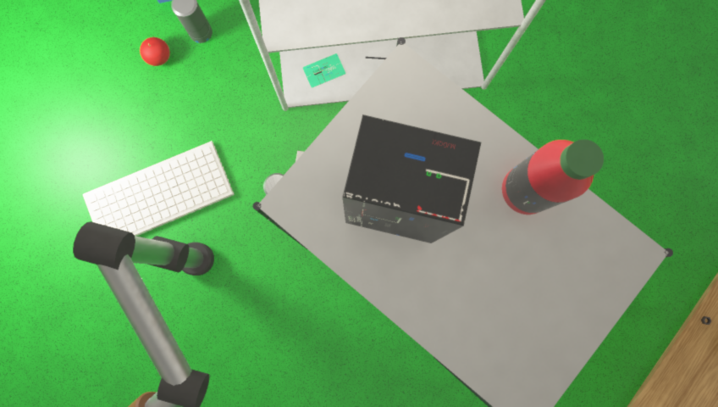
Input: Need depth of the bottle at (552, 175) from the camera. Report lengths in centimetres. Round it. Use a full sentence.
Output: In this image, the depth of the bottle at (552, 175) is roughly 46 cm.
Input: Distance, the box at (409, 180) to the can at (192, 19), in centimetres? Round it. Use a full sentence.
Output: Measured in 3D, the distance from the box at (409, 180) to the can at (192, 19) is 92 cm.
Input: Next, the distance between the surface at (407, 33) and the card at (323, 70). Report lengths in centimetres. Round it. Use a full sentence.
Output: From the surface at (407, 33) to the card at (323, 70) it is 34 cm.
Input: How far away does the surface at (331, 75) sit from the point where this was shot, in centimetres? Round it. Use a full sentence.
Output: Looking through the camera, the surface at (331, 75) is about 124 cm away.
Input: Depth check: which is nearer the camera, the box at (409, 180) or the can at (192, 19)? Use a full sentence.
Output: The nearer to the camera, of the box at (409, 180) and the can at (192, 19), is the box.
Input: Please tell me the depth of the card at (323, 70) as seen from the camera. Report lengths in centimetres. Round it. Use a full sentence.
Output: The camera's distance to the card at (323, 70) comes out to 124 cm.
